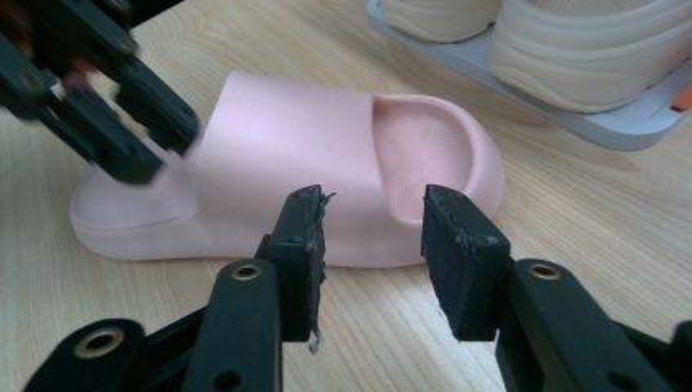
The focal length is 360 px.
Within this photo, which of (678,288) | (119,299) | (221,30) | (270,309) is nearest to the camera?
(270,309)

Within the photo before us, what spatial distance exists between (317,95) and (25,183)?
280mm

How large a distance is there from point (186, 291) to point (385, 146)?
0.14 metres

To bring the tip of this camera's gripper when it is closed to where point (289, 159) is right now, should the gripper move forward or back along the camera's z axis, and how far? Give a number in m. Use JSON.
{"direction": "forward", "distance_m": 0.038}

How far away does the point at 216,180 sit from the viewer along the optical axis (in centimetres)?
15.4

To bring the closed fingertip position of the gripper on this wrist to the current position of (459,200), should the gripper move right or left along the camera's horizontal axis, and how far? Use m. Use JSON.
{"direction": "right", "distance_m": 0.021}

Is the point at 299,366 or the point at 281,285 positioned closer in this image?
the point at 281,285

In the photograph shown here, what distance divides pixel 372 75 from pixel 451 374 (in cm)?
20.9

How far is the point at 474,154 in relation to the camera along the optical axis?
0.537ft

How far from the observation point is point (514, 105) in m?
0.23

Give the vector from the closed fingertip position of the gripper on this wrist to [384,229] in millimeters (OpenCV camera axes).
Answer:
(9, 9, 47)

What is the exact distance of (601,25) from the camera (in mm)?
160

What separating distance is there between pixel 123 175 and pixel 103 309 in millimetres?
116

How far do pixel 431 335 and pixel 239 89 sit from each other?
141 mm

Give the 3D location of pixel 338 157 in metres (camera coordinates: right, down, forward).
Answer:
(-0.003, -0.016, 0.153)

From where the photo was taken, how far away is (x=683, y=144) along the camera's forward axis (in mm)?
186

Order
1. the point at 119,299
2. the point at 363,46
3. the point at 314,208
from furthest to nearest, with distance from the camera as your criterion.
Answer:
the point at 363,46 > the point at 119,299 > the point at 314,208

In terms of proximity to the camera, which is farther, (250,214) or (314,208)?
(250,214)

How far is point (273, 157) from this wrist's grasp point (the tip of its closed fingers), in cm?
5.9

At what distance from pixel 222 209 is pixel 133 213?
7.0 centimetres

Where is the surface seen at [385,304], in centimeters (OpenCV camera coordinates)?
(2.0, 5.3, 17.2)

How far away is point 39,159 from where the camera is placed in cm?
30.6

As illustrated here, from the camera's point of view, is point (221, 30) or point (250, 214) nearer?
point (250, 214)

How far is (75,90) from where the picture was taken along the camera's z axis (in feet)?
0.42

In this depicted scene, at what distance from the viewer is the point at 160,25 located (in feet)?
1.32

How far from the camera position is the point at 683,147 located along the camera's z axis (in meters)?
0.18

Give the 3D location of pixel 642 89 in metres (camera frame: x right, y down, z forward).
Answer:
(0.157, -0.056, 0.187)
